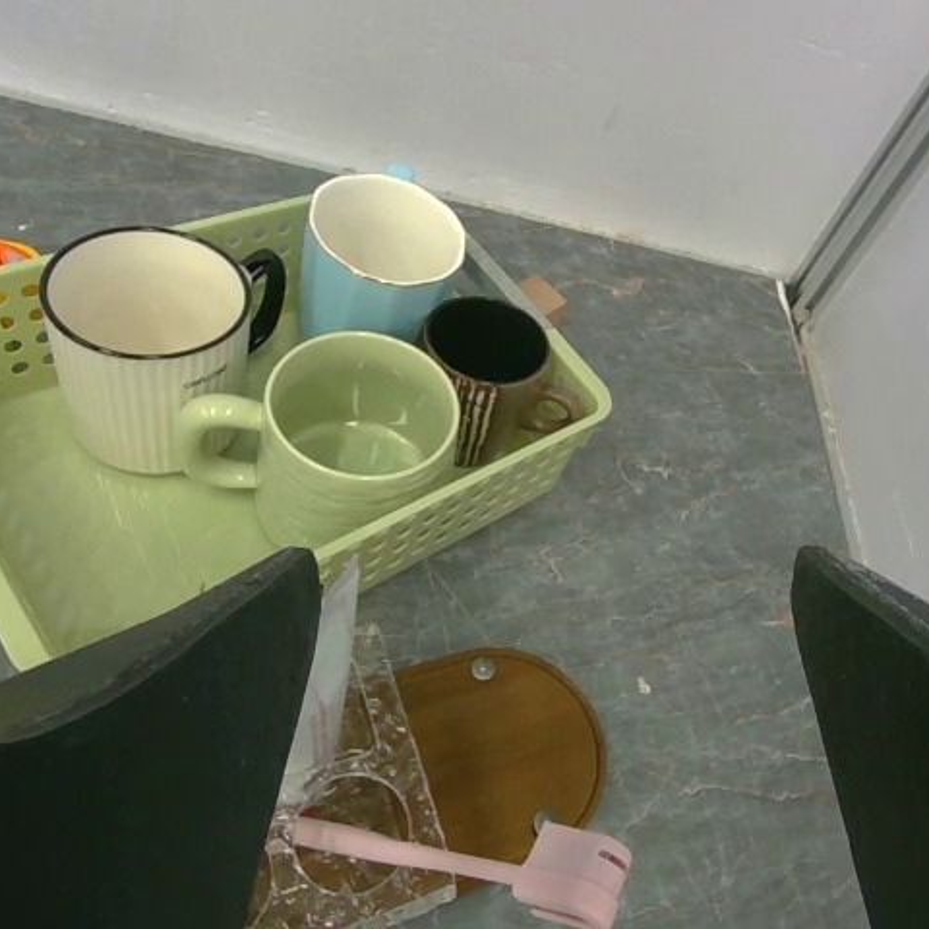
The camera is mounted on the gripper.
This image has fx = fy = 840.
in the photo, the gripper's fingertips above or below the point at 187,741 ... above
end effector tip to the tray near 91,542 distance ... 0.346 metres
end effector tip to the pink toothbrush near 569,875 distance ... 0.111 metres
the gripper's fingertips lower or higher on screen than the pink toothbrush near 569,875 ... higher
